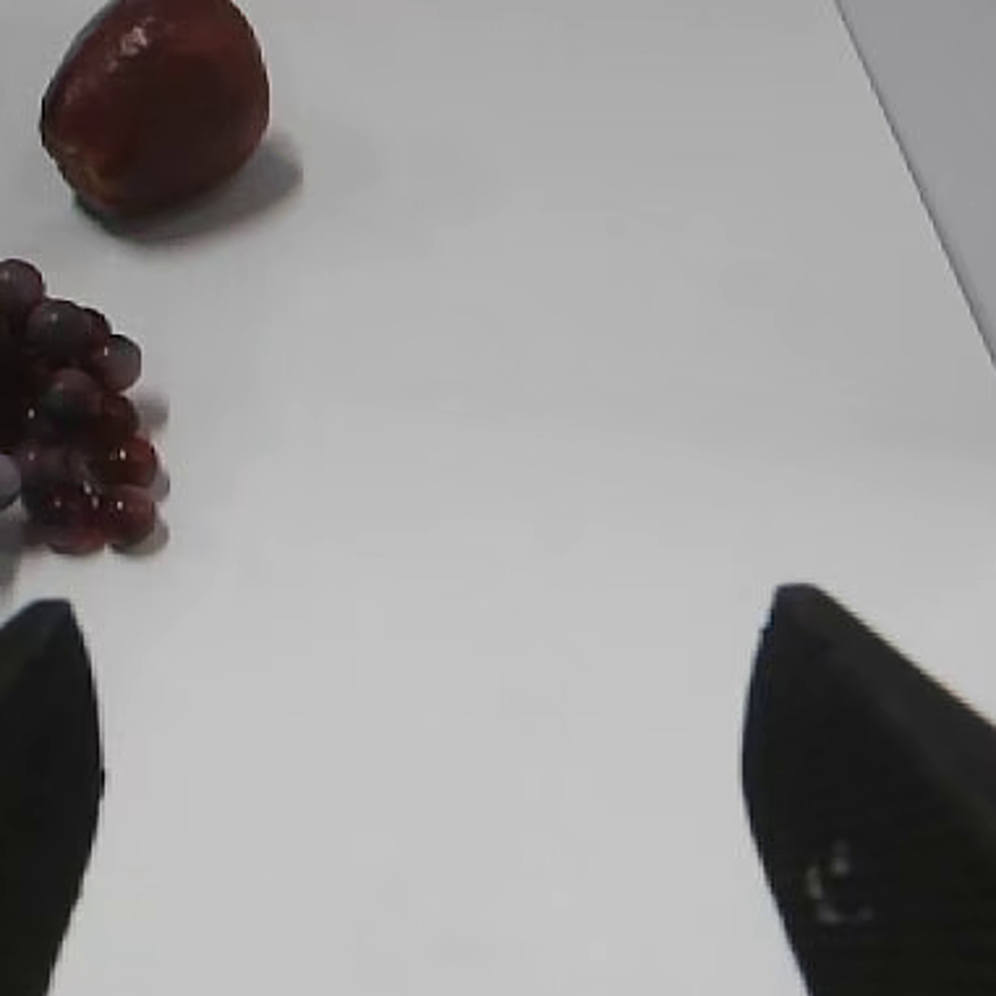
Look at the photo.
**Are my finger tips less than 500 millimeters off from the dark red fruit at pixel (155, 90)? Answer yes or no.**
yes

